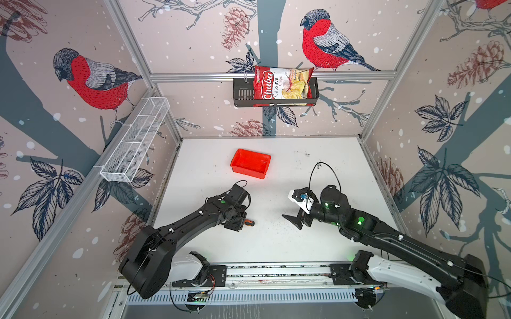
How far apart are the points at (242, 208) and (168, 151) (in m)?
0.678
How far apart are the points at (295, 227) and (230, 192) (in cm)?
37.2
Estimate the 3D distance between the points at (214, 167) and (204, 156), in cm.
10.1
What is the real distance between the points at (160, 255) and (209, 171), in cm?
67.4
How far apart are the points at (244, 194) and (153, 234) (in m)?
0.321
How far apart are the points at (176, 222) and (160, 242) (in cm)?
6.2
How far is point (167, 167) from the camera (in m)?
1.150
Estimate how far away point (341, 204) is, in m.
0.535
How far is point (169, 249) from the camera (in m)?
0.414
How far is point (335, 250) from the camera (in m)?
0.801
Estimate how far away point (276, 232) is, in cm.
85.6
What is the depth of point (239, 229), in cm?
75.6
